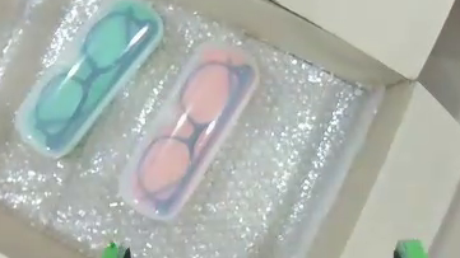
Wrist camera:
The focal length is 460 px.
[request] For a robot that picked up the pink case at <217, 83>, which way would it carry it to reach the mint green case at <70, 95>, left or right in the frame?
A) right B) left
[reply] B) left
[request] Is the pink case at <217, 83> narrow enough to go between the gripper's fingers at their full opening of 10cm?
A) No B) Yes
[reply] B) Yes
